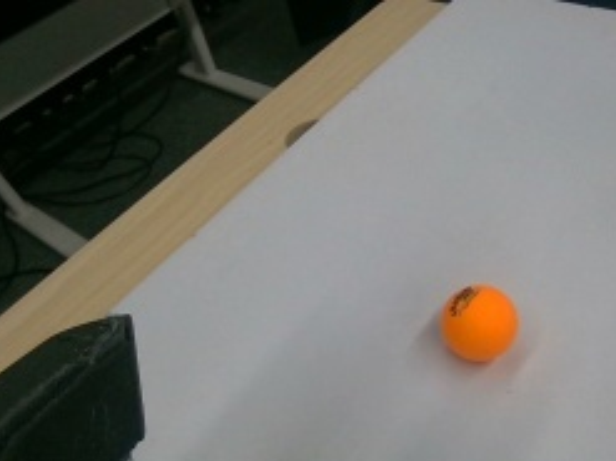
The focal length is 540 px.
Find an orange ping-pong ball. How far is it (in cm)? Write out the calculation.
Location: (480, 315)
Edges: (442, 322), (517, 322)
Size in the image = 517 - 442 = 75 px
Actual size ≈ 3.9 cm
Depth = focal length · actual size / size in the image = 540 · 3.9 / 75 = 28.1 cm
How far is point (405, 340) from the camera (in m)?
0.32
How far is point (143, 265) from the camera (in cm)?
41.7
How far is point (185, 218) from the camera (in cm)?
44.4
